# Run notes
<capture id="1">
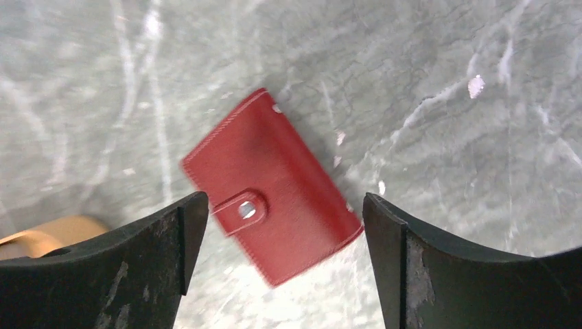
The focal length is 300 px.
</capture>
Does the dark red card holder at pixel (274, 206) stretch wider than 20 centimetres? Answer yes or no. No
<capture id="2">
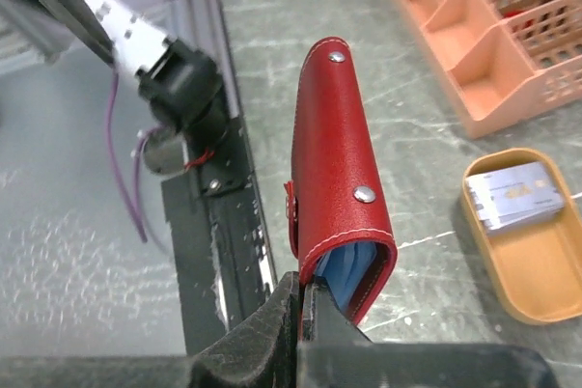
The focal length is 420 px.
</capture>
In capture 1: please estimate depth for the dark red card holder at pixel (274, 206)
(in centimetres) 18.1 centimetres
